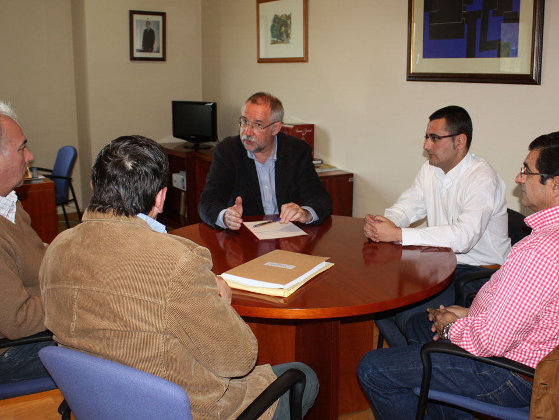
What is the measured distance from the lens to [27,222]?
2067mm

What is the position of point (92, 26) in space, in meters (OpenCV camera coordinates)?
(-1.88, -1.85, 5.41)

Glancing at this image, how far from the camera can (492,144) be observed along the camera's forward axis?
297cm

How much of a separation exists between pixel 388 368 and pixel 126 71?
16.1 feet

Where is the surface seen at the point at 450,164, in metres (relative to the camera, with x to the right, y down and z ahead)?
(0.79, -0.21, 2.42)

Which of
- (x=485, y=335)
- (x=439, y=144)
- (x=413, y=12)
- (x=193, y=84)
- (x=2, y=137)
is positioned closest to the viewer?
(x=485, y=335)

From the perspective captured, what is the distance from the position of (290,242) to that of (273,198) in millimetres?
792

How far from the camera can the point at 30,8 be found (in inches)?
217

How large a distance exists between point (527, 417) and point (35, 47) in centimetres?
572

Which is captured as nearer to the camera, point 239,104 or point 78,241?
point 78,241

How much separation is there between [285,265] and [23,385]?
924mm

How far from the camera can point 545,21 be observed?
263 centimetres

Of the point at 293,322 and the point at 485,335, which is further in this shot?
the point at 293,322

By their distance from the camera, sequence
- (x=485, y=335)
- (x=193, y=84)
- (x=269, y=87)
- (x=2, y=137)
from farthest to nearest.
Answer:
1. (x=193, y=84)
2. (x=269, y=87)
3. (x=2, y=137)
4. (x=485, y=335)

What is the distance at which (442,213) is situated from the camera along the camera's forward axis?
2.54 m

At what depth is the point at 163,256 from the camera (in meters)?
1.12

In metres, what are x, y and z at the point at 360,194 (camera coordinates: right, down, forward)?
(0.62, -0.12, 4.03)

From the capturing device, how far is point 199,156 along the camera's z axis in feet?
16.5

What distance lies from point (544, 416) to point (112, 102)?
523 cm

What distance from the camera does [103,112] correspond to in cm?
567

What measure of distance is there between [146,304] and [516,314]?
3.28 feet

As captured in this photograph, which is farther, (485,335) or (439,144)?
(439,144)

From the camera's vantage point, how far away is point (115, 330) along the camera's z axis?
3.79 ft
